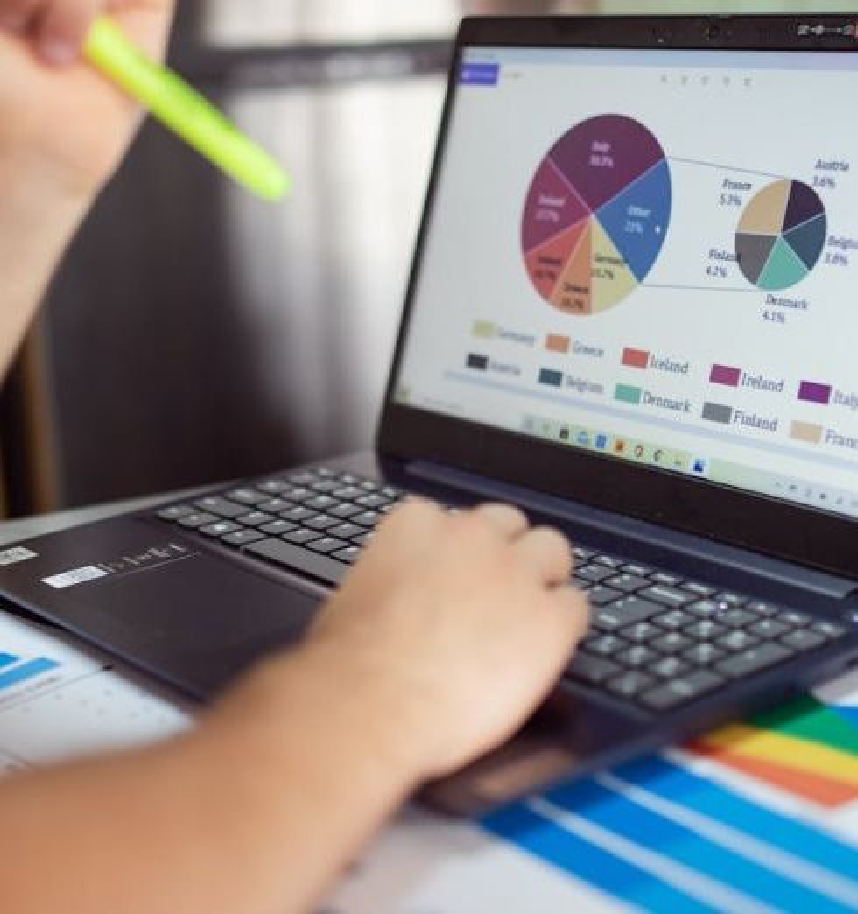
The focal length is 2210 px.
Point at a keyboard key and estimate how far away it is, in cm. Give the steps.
Pixel: (753, 660)
Endpoints: (718, 671), (792, 650)
Span in pixels = sqrt((792 - 718)^2 + (671 - 650)^2) = 77 px
True span ≈ 2.8 cm
Depth = focal length * true span / span in pixels = 2210 * 2.8 / 77 = 80.4 cm
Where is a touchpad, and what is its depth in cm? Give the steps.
Pixel: (193, 620)
Endpoints: (69, 618), (309, 622)
Span in pixels = sqrt((309 - 69)^2 + (622 - 618)^2) = 240 px
True span ≈ 9.5 cm
Depth = focal length * true span / span in pixels = 2210 * 9.5 / 240 = 87.5 cm
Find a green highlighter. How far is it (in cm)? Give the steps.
Pixel: (184, 111)
Endpoints: (90, 32), (284, 195)
Span in pixels = sqrt((284 - 90)^2 + (195 - 32)^2) = 253 px
True span ≈ 9.2 cm
Depth = focal length * true span / span in pixels = 2210 * 9.2 / 253 = 80.4 cm
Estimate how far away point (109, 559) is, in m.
0.952
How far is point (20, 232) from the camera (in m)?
0.837
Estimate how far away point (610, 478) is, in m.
1.010
